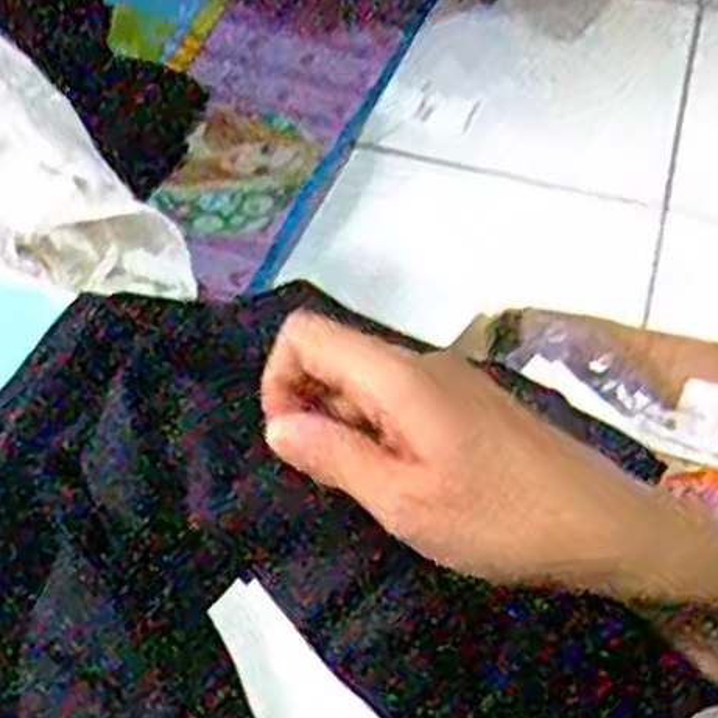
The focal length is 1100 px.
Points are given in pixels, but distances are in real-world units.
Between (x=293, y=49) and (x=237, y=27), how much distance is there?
2.49 inches

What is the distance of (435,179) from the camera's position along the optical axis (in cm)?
98.8

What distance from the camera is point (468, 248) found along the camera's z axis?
1001 millimetres

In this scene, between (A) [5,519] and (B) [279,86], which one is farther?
(B) [279,86]

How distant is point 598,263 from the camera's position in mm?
969

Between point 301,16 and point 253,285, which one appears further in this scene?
point 301,16

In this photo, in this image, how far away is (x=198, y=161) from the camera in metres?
0.971

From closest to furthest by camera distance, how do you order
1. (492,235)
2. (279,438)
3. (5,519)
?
1. (279,438)
2. (5,519)
3. (492,235)

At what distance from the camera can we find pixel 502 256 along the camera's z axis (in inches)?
39.20

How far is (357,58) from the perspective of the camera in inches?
42.17

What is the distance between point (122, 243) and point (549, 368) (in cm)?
31.9

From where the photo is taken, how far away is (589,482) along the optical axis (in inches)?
12.87

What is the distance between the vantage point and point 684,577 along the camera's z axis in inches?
12.58

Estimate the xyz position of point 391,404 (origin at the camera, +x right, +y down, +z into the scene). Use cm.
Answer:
(1.0, 1.4, 32.9)

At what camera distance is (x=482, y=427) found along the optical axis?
0.325 meters

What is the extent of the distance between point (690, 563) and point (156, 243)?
1.846 ft

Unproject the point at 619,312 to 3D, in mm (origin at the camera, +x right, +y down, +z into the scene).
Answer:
(224, -40, 978)

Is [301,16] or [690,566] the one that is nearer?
[690,566]

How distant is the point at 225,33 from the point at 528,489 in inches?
33.48

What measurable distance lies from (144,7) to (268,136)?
230mm

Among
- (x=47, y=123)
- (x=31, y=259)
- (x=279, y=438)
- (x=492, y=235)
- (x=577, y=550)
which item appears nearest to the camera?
(x=577, y=550)

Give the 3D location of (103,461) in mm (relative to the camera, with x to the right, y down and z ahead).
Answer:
(-101, 41, 427)

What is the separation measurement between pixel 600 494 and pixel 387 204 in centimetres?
69.8
